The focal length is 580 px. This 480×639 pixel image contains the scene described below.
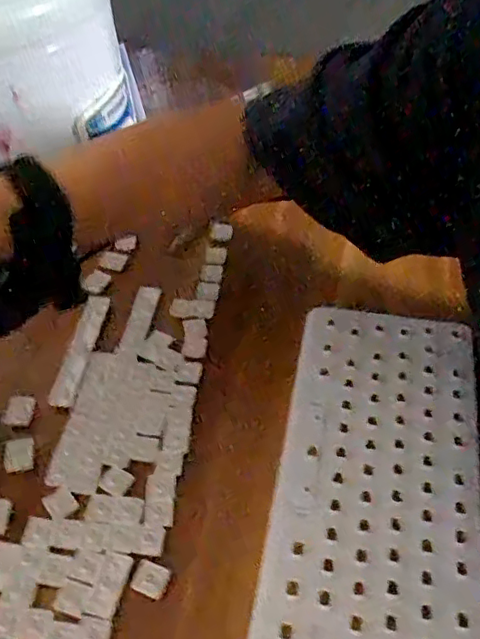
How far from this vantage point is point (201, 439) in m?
0.411

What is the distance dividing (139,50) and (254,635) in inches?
24.11

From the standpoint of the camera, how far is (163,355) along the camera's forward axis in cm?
45.5

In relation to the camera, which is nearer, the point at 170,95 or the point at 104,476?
the point at 104,476

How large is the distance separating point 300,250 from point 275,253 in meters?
0.023

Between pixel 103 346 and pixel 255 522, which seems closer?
pixel 255 522

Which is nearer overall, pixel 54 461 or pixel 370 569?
pixel 370 569

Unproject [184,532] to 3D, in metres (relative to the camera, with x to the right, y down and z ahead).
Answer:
(-0.035, 0.136, 0.368)

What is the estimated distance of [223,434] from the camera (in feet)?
1.358

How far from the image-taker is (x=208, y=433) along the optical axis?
1.359ft

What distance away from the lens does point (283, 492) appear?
1.245ft

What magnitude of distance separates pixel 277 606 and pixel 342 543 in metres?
0.054

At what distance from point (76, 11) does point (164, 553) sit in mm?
425

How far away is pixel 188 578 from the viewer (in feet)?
1.151

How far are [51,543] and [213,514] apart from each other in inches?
4.07

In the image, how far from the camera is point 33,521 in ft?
1.223

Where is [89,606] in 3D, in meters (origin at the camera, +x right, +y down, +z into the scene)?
(-0.088, 0.169, 0.339)

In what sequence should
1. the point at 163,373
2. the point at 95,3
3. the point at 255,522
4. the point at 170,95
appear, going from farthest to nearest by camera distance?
the point at 170,95 > the point at 95,3 > the point at 163,373 > the point at 255,522

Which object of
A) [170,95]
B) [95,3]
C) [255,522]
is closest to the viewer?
[255,522]

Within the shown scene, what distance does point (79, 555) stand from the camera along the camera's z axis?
35.9 cm

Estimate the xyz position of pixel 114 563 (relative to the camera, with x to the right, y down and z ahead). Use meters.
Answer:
(-0.077, 0.150, 0.354)

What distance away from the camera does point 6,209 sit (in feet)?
1.155

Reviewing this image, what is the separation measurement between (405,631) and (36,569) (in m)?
0.220
